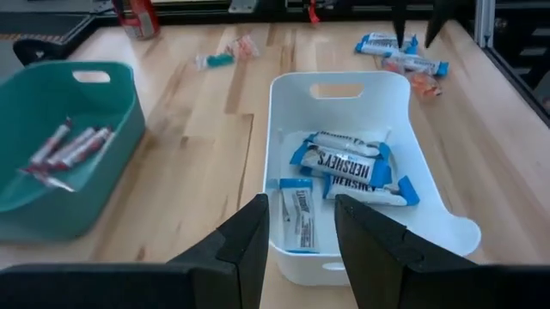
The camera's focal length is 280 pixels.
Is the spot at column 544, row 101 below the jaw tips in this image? No.
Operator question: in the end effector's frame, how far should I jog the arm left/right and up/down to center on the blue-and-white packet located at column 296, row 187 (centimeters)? Go 0.9 cm right and 6.8 cm down.
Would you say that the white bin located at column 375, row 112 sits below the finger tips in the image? No.
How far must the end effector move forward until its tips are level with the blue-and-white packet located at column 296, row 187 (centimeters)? Looks like 15.5 cm.
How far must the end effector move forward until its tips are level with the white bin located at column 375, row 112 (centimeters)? Looks like 21.5 cm.
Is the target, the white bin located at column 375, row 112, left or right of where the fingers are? Hmm, right.
